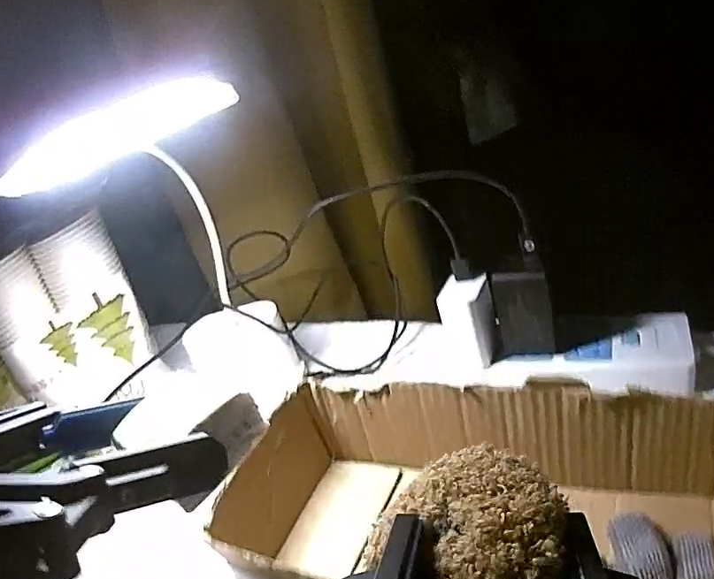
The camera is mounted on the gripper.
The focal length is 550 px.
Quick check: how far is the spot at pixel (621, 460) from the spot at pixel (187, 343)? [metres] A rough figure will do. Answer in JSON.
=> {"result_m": 0.37}
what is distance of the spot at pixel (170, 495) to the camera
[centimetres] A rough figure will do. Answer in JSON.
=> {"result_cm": 16}
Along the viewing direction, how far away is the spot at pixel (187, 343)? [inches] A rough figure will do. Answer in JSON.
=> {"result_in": 19}
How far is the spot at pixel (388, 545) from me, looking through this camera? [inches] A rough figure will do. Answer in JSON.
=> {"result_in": 4}
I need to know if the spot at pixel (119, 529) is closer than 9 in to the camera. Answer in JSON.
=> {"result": false}
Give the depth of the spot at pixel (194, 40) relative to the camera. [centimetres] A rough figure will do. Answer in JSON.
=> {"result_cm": 52}
